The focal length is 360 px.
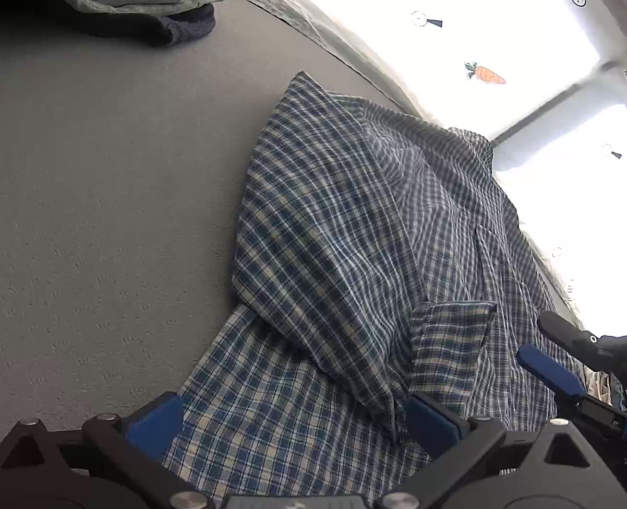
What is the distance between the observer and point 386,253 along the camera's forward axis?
26.5 cm

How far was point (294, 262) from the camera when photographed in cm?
20.3

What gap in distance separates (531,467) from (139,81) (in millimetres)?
317

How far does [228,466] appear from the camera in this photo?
0.138m

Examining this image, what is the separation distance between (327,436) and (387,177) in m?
0.221

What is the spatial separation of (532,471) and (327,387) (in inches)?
5.90

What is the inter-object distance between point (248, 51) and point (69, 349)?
0.368 metres

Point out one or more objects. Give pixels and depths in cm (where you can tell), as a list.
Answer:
- plaid shirt (343,270)
- grey tabletop (69,213): 15.6 cm
- white printed curtain (535,50): 44.4 cm

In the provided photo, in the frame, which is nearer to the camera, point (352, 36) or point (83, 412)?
point (83, 412)

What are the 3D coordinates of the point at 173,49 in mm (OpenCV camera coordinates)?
(-128, -204, 286)

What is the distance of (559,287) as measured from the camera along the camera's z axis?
758mm

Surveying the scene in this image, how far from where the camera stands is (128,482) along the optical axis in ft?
0.192

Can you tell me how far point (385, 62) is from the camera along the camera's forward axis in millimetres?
564

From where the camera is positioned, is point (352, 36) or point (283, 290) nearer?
point (283, 290)

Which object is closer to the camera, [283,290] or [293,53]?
[283,290]

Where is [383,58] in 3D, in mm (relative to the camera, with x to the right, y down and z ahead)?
(126, -353, 562)

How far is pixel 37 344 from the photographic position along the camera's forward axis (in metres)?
0.118

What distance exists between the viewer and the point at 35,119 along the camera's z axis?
0.544ft
